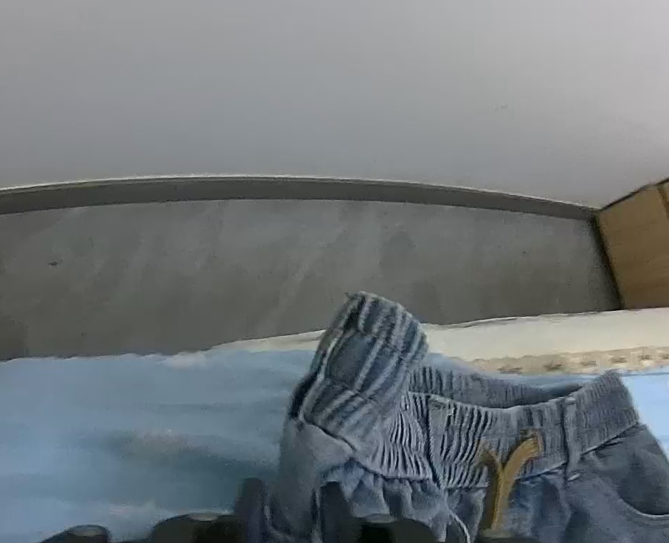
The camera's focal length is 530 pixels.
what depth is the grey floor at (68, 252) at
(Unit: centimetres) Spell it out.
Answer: seventy-eight centimetres
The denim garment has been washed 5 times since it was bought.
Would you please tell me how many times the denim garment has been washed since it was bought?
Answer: 5 times.
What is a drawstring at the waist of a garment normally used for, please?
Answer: Tightening or loosening the waist.
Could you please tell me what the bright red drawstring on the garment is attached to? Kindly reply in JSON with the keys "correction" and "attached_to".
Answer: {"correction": "The drawstring is yellowish-brown, not bright red.", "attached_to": "the waistband"}
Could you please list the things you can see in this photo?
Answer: I can see a garment with an elastic waist and a drawstring, a light blue surface with a pale edge, a grey floor, a plain pale wall, a brown wooden-looking object and the dark tips of a gripper.
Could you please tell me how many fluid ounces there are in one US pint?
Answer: There are 16 US fluid ounces in one US pint.
